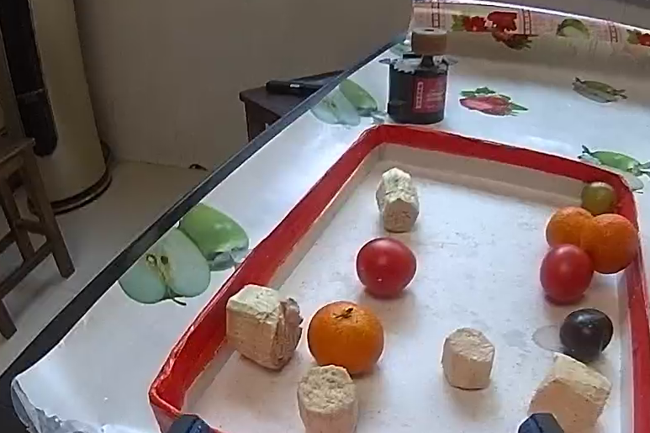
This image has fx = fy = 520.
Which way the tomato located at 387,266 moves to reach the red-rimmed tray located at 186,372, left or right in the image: left.
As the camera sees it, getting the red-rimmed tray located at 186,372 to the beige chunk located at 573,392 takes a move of 16.8 cm to the right, 0.6 cm down and 1.5 cm back.
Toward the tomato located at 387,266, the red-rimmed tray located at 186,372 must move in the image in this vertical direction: up.
